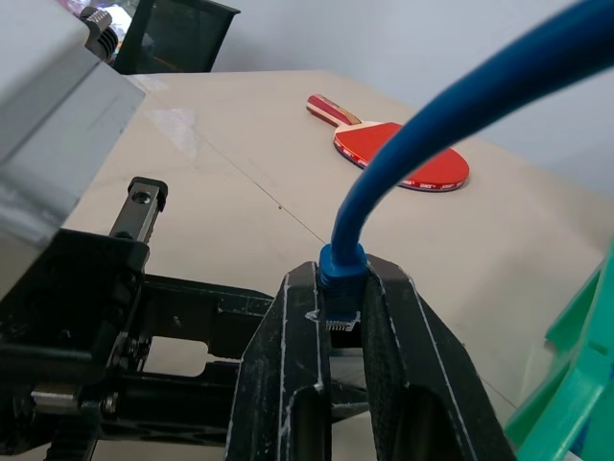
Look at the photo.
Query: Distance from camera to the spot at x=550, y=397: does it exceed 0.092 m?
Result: Yes.
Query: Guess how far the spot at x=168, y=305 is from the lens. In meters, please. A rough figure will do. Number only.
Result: 0.12
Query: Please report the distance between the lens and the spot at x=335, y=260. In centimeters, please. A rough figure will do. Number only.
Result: 8
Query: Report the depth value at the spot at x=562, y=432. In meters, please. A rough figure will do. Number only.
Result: 0.12
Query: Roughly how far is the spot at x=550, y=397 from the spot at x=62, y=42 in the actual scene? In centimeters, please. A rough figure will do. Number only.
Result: 19
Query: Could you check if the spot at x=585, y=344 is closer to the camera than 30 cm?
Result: Yes.
